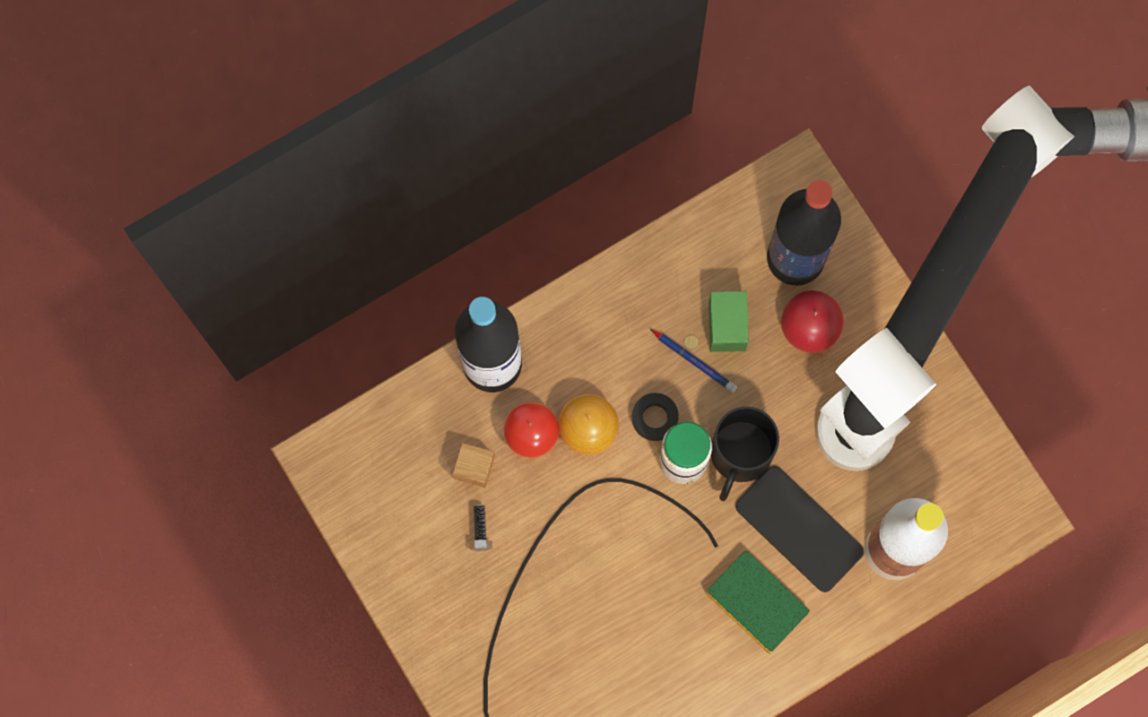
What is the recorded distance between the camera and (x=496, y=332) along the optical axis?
2.698 metres

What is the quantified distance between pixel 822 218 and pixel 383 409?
618mm

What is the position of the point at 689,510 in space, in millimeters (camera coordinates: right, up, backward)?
(145, -192, -2885)

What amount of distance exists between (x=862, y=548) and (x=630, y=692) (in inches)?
13.42

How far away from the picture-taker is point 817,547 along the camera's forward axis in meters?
2.869

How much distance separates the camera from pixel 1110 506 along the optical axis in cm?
350.1

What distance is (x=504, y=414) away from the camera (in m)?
2.914

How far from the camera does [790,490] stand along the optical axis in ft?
9.461

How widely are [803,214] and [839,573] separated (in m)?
0.465

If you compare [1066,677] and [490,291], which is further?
[490,291]

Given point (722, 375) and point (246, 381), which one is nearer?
point (722, 375)

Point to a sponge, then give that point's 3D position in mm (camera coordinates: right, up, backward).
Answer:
[757,601], at (227, -301, -2827)

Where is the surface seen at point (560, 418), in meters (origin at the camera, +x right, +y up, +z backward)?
(-0.017, -0.076, -2.865)

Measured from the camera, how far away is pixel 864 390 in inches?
98.21

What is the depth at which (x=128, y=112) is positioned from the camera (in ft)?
11.941

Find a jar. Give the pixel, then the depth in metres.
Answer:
(685, 453), 2.775 metres

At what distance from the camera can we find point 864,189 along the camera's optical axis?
142.05 inches

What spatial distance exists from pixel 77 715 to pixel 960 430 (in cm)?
142.0
